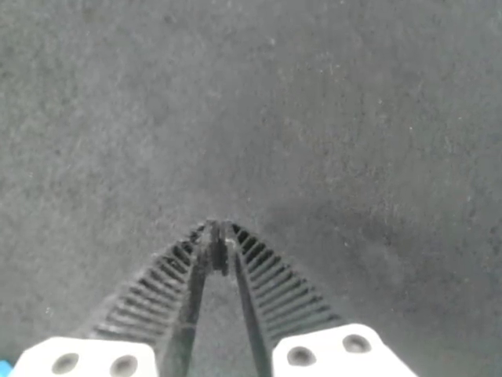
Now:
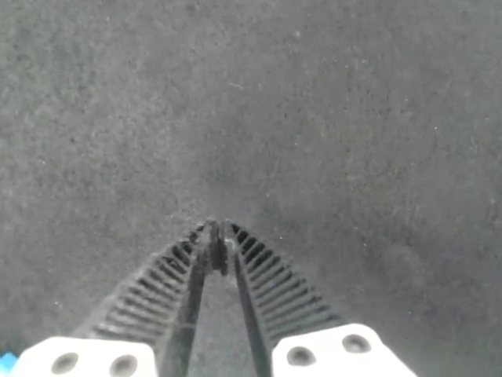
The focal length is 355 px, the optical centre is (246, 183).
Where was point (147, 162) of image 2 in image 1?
[130, 171]
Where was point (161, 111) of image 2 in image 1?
[143, 121]
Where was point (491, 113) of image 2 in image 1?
[464, 112]
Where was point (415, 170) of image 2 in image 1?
[391, 170]
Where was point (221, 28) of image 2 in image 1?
[198, 39]
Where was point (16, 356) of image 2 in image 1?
[12, 362]
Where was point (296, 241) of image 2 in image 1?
[279, 243]
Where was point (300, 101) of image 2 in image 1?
[276, 107]
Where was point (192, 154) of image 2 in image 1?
[174, 162]
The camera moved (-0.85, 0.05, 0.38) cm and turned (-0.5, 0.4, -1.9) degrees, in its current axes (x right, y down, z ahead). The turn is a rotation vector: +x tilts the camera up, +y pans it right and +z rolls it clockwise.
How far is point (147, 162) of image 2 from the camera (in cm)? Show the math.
In image 1: (130, 171)
Lens distortion: small
With the camera's turn undone = (130, 171) rotated by (0.5, -0.4, 1.9) degrees = (128, 164)
Shift in x = 128 - 147 = -19 px
Pixels from centre = 128 - 246 = -118 px
Depth = (focal length * move right - pixels from centre * move ahead) / shift = (355 * (-0.85) - (-118) * 0.38) / (-19) = (-301.75 - (-44.84)) / (-19) = -256.91 / (-19) = 13.5 cm
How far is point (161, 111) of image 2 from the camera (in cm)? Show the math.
In image 1: (143, 121)
Lens distortion: small
With the camera's turn undone = (143, 121) rotated by (0.5, -0.4, 1.9) degrees = (142, 114)
Shift in x = 142 - 161 = -19 px
Pixels from centre = 142 - 246 = -104 px
Depth = (focal length * move right - pixels from centre * move ahead) / shift = (355 * (-0.85) - (-104) * 0.38) / (-19) = (-301.75 - (-39.52)) / (-19) = -262.23 / (-19) = 13.8 cm
